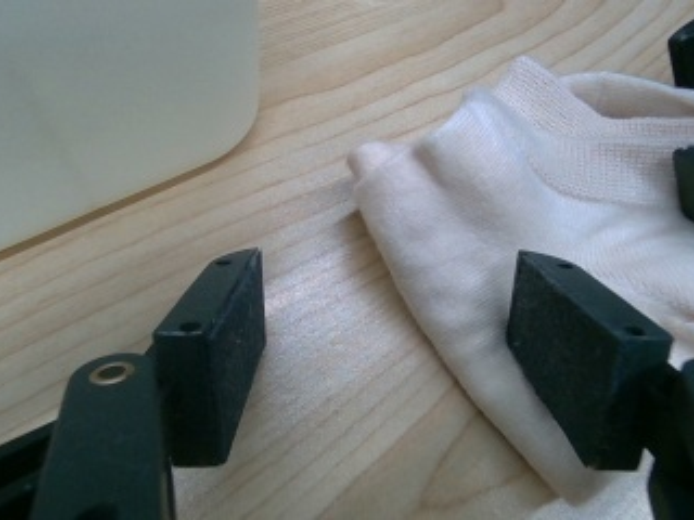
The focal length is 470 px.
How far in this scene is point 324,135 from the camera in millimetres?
143

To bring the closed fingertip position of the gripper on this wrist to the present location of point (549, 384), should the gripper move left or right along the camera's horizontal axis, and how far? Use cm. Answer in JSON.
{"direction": "right", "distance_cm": 2.6}

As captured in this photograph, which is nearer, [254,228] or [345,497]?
[345,497]

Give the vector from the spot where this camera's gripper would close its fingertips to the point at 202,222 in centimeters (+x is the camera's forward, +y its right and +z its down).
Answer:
(0.9, -4.6, -1.8)

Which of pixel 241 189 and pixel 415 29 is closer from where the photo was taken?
pixel 241 189

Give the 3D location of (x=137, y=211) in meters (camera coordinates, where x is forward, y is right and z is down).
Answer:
(0.122, -0.055, -0.013)

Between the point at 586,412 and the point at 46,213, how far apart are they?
11.6 cm

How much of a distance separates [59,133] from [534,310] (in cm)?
9.8

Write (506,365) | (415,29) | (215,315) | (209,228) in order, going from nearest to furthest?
(215,315) < (506,365) < (209,228) < (415,29)

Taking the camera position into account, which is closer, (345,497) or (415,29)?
(345,497)

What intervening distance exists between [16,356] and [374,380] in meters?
0.078

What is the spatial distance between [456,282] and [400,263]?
12 millimetres

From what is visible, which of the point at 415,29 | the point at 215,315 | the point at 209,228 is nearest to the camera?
the point at 215,315

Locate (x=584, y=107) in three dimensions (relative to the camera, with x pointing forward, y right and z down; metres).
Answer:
(0.121, 0.061, -0.039)

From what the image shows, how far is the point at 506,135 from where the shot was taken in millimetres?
101

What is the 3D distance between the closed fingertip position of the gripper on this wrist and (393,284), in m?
0.006

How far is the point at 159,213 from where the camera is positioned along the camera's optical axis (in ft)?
0.402

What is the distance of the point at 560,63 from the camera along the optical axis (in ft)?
0.568

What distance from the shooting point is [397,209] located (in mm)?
99

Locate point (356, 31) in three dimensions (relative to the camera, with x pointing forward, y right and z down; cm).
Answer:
(17.2, 0.3, -8.4)

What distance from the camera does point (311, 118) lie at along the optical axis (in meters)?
0.146

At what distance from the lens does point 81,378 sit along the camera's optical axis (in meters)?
0.063

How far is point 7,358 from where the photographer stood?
3.92 inches

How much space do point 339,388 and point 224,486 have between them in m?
0.030

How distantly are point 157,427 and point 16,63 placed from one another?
0.218 feet

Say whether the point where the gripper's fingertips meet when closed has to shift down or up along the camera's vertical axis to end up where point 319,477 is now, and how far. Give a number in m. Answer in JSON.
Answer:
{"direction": "down", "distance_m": 0.036}

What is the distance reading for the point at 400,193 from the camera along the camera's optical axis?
0.100 metres
